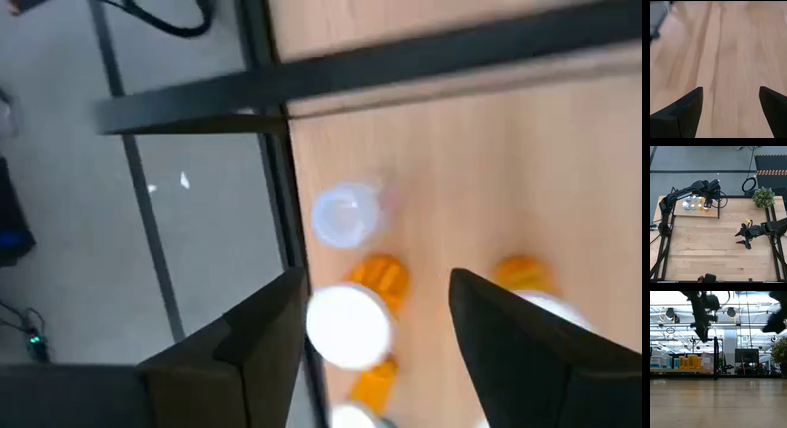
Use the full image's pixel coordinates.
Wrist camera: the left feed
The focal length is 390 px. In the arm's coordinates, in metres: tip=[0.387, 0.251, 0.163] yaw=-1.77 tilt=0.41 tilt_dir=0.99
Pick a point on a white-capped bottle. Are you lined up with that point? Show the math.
White-capped bottle: pixel (348, 324)
Going straight down, the gripper lands at: (443, 211)
Gap right in the image ≈ -0.033 m
Gap up in the image ≈ -0.047 m
Image right, in the arm's axes = (cos(yaw), sin(yaw)) = (cos(-1.77), sin(-1.77)) = (-0.198, -0.980)
Image up, in the arm's axes = (-sin(yaw), cos(yaw)) = (0.980, -0.198)
Move = gap right × image right + gap up × image up = -0.033 × (-0.198, -0.980) + (-0.047) × (0.980, -0.198) = (-0.040, 0.042) m
Target = tip + move = (0.387, 0.251) + (-0.040, 0.042) = (0.347, 0.293) m
Distance to move = √((-0.040)² + 0.042²) = 0.058 m
Lined up (within 0.02 m)? 0.058 ≥ 0.02, so no
